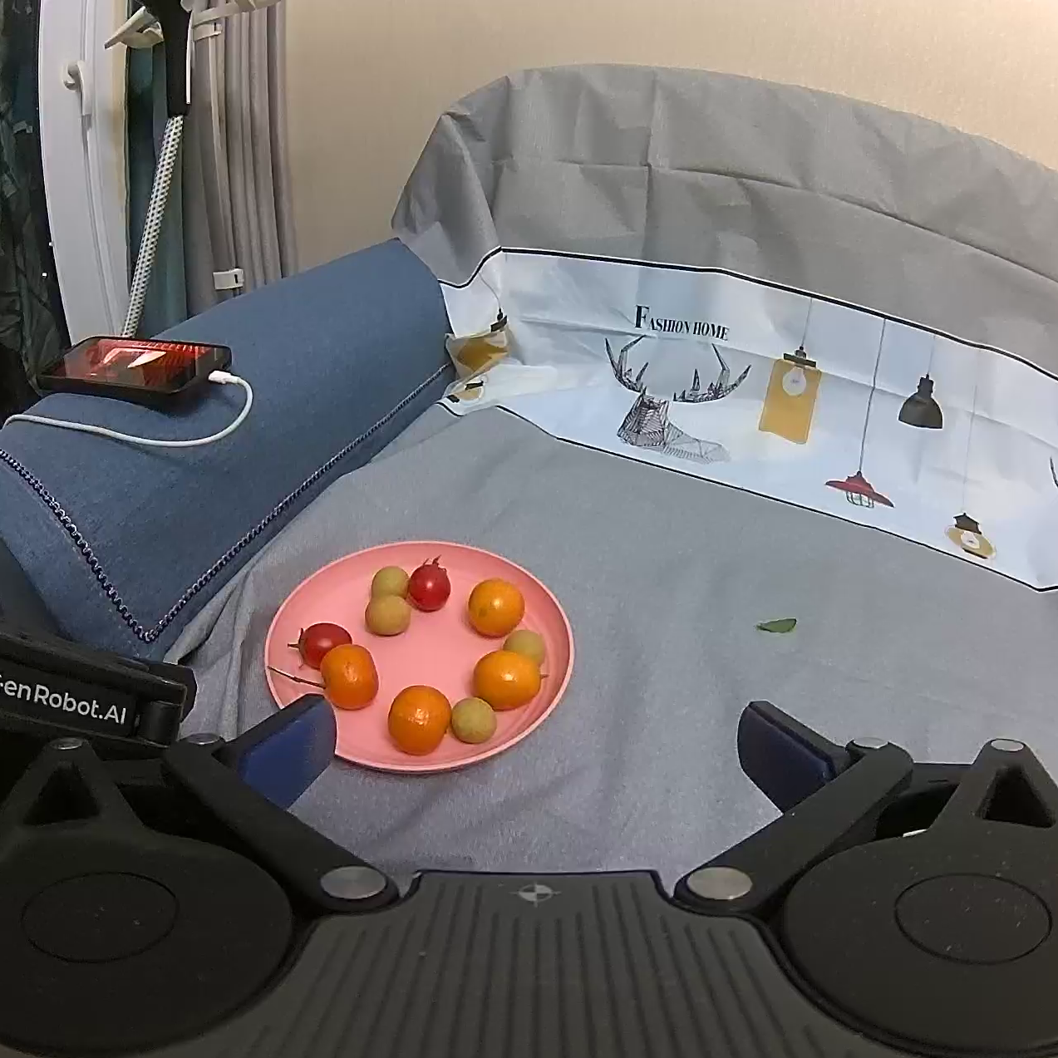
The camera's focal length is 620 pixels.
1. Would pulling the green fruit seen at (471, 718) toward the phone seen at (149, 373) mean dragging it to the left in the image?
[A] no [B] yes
[B] yes
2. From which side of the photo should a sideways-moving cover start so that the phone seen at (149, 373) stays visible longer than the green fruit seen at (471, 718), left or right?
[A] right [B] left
[A] right
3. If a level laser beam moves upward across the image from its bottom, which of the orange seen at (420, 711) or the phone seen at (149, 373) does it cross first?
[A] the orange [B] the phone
[A] the orange
